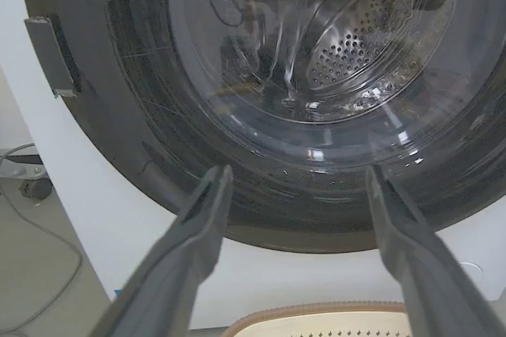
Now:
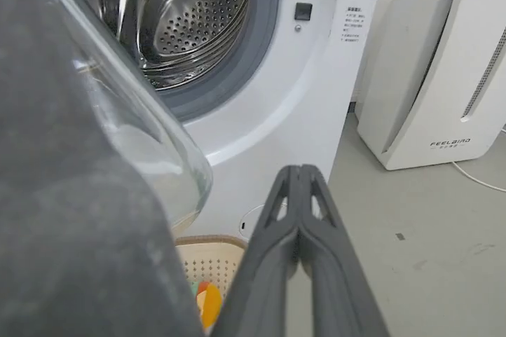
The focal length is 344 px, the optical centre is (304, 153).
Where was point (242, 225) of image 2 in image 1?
hidden
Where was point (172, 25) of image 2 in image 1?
[332, 58]
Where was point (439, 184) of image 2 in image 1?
out of view
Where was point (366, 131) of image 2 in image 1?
out of view
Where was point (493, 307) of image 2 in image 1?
out of view
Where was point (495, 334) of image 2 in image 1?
out of view
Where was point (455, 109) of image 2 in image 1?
out of view
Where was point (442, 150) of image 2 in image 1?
out of view
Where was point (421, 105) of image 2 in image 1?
out of view
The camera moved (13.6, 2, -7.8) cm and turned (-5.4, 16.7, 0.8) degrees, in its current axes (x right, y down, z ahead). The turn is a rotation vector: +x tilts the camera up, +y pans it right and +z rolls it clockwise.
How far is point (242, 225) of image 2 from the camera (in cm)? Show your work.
Match in image 1: hidden, so can't triangulate
Depth ~ 64.5 cm
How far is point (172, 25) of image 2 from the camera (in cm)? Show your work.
Match in image 1: (332, 58)
Lens distortion: small
Without the rotation = (332, 58) rotated by (5.4, -16.7, -0.8) degrees = (228, 20)
Shift in x = 228 - 172 = 56 px
Pixels from centre = 228 - 304 = -76 px
Depth = (focal length * move right - pixels from centre * move ahead) / shift = (344 * 13.6 - (-76) * (-7.8)) / 56 = (4678.4 - 592.8) / 56 = 4085.6 / 56 = 73.0 cm
